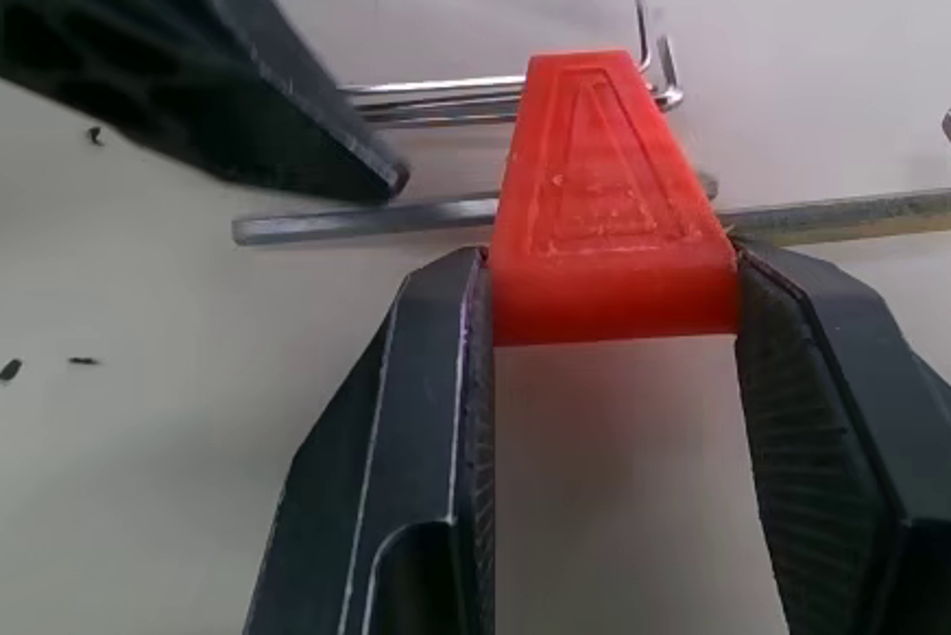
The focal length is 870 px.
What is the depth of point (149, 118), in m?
0.084
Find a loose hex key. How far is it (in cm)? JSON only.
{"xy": [862, 212], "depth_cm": 12.6}
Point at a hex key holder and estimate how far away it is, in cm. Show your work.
Location: (600, 217)
Edges: (501, 202), (703, 189)
Apparent span = √((703 − 501)² + (202 − 189)²) = 202 px
Physical span ≈ 2.4 cm
Depth = focal length × physical span ÷ apparent span = 870 × 2.4 ÷ 202 = 10.3 cm
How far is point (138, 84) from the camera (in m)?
0.082
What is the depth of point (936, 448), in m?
0.062
